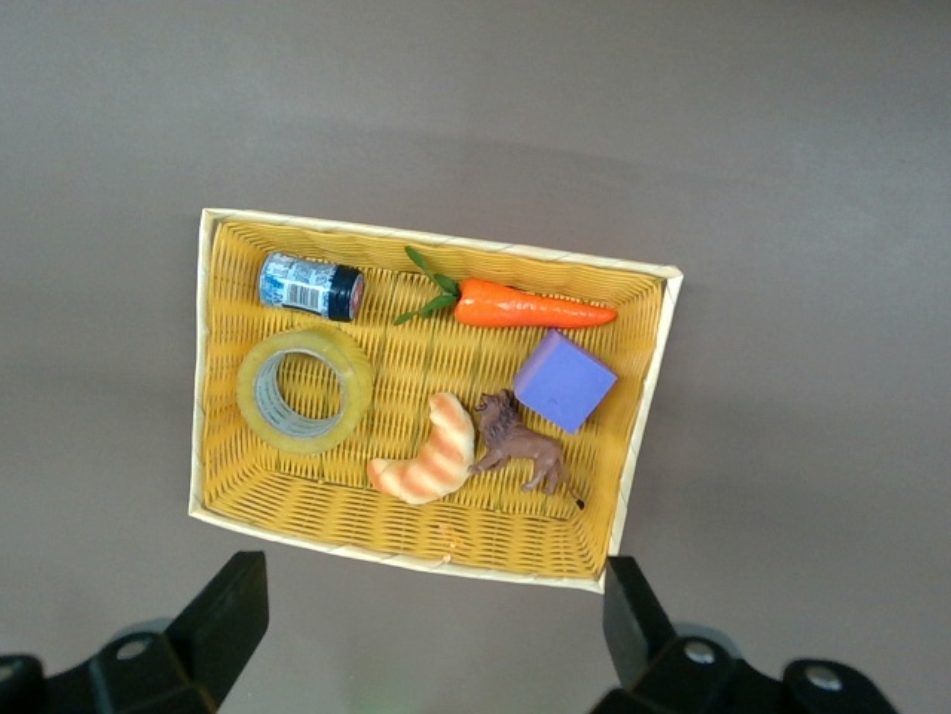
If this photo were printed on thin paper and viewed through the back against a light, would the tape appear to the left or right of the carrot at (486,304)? right
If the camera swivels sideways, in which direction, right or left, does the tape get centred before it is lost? left
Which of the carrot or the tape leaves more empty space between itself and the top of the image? the tape
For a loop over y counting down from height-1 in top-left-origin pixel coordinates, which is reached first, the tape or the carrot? the tape
